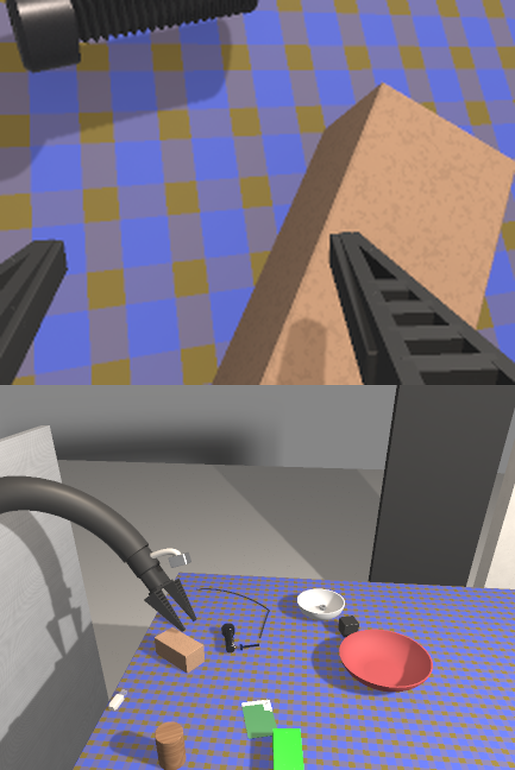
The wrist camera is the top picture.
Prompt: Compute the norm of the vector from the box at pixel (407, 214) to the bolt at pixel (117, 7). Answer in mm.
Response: 109 mm

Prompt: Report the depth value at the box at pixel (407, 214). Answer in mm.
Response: 156 mm

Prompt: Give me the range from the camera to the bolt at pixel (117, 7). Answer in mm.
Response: 169 mm

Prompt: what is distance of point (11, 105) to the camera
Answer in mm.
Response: 174 mm

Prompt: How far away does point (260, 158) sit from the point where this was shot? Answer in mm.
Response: 196 mm

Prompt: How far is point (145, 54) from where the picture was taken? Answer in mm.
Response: 192 mm

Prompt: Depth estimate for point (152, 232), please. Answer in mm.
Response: 179 mm

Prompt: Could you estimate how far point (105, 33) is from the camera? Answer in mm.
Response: 172 mm

